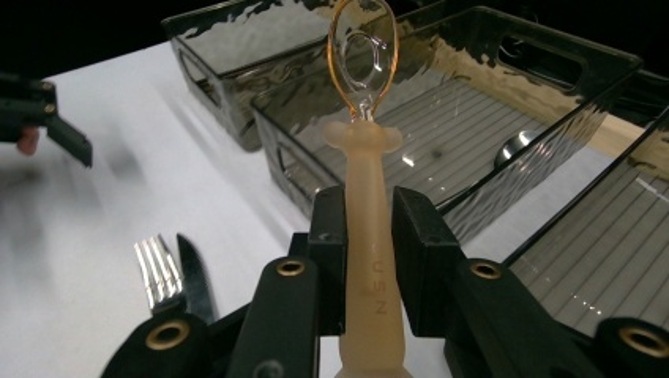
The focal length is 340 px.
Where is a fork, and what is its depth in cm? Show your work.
Position in the image: (161, 274)
Edge pixels: (142, 278), (177, 269)
Apparent size = √((177 − 142)² + (278 − 269)²) = 36 px
True size ≈ 2.4 cm
Depth = focal length × true size ÷ apparent size = 340 × 2.4 ÷ 36 = 22.7 cm
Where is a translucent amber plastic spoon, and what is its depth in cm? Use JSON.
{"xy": [384, 352], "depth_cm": 7.4}
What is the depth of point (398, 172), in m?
0.293
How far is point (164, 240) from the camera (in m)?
0.258
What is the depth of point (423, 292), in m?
0.073
